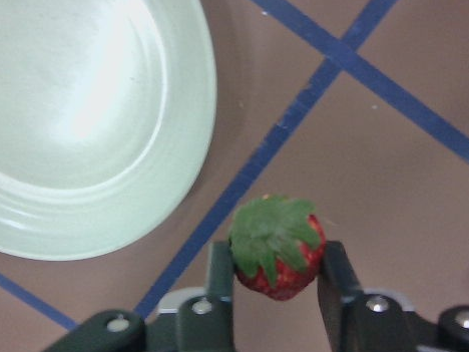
Input: The strawberry at <277, 237> — how wide is it in reality?
Output: Best guess: 29 mm.
Input: Estimate depth: the plate.
Output: The depth is 241 mm.
Input: Tell me the distance from the viewpoint to the strawberry at <277, 237>.
Output: Looks like 140 mm.
